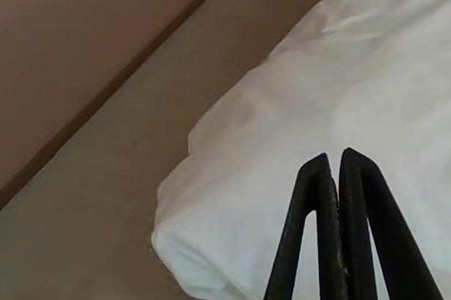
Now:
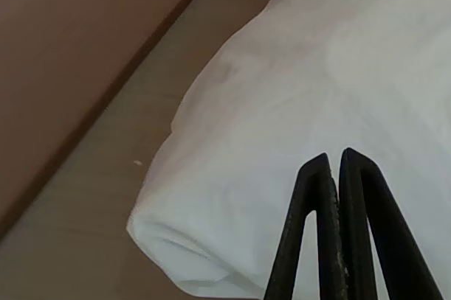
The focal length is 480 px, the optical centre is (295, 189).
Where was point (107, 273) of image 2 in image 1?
[104, 246]
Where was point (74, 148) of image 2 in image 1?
[87, 121]
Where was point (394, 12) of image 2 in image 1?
[397, 83]
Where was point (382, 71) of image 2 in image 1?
[377, 141]
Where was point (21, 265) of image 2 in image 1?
[26, 227]
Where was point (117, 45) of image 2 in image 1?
[140, 28]
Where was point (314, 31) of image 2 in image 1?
[327, 91]
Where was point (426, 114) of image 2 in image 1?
[405, 186]
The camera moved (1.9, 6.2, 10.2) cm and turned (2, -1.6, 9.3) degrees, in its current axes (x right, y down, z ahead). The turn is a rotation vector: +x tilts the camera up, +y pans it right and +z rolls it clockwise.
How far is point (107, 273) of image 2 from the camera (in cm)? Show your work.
Same point in image 1: (104, 246)
Lens distortion: small
Without the rotation = (104, 246) rotated by (-2, 1.6, -9.3) degrees = (131, 291)
Disparity in x = 131 − 107 = 24 px
Pixels from centre = 131 − 295 = -164 px
Depth = (focal length × move right − pixels from centre × move ahead) ÷ disparity = (480 × 1.9 − (-164) × 10.2) ÷ 24 = (912 − (-1672.8)) ÷ 24 = 2584.8 ÷ 24 = 107.7 cm
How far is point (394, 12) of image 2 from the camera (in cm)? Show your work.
Same point in image 1: (397, 83)
Lens distortion: small
Without the rotation = (397, 83) rotated by (-2, 1.6, -9.3) degrees = (393, 84)
Disparity in y = 84 − 12 = 72 px
Pixels from centre = 84 − 189 = -105 px
Depth = (focal length × move down − pixels from centre × move ahead) ÷ disparity = (480 × 6.2 − (-105) × 10.2) ÷ 72 = (2976 − (-1071)) ÷ 72 = 4047 ÷ 72 = 56.2 cm
